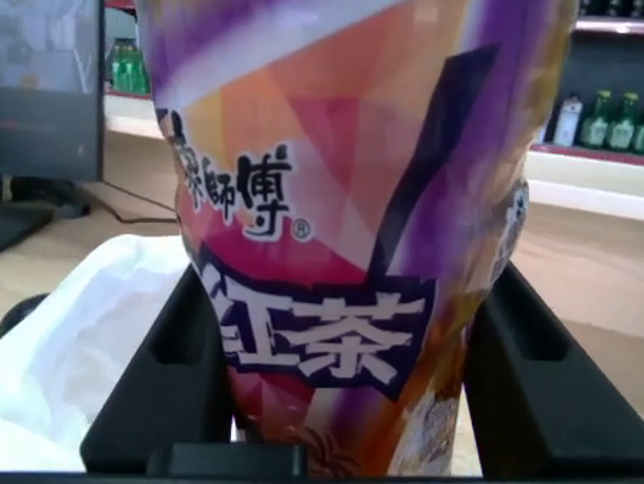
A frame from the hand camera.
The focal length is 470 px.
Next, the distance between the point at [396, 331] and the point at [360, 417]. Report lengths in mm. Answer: 19 mm
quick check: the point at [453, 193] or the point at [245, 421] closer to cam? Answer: The point at [453, 193]
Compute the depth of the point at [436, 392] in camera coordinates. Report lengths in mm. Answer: 85 mm
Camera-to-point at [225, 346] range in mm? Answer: 79 mm
